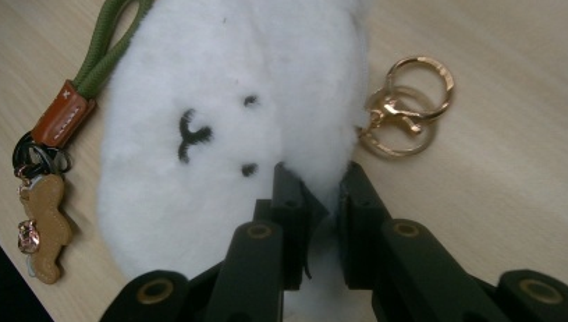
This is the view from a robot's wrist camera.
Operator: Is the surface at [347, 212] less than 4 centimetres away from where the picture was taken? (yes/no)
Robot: No.
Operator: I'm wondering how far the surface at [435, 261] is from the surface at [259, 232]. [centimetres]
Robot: Approximately 3.9 centimetres.
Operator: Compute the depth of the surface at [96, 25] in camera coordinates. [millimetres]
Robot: Approximately 163 millimetres.
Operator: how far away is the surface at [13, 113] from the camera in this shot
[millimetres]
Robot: Approximately 183 millimetres.
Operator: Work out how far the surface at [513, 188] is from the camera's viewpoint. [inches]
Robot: Approximately 4.3 inches.
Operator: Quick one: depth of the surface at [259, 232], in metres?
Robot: Approximately 0.074 metres.
